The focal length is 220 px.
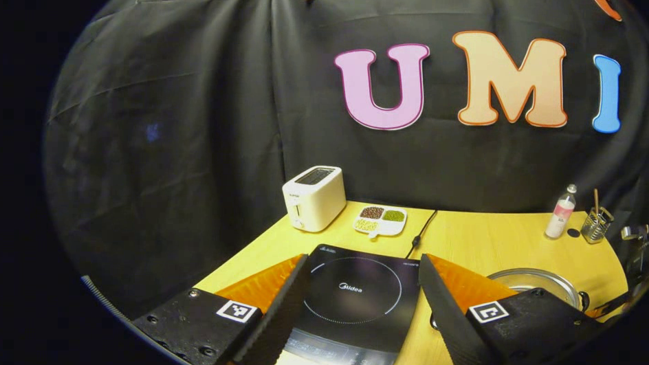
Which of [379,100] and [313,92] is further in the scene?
[313,92]

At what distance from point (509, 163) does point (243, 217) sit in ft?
3.169

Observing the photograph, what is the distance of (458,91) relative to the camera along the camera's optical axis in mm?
459

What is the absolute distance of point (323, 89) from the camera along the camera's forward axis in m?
0.679

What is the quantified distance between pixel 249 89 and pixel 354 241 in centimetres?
70.3

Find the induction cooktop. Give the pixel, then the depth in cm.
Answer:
(355, 306), 34.6 cm

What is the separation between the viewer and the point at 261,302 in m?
0.092

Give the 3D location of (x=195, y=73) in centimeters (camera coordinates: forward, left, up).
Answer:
(58.4, 47.8, 40.1)

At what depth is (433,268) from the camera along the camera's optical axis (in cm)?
11.8

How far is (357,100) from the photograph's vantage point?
63.6 cm

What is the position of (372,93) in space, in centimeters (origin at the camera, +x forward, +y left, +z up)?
(60.0, -13.9, 30.3)

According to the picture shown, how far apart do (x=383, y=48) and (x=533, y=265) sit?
0.787 metres

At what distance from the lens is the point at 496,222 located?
0.499 metres

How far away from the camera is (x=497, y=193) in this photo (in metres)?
0.525

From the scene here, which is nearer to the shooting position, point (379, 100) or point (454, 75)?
point (454, 75)

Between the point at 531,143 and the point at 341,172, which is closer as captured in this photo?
the point at 531,143

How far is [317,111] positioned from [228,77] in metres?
0.375

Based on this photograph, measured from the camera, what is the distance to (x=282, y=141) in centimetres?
85.0
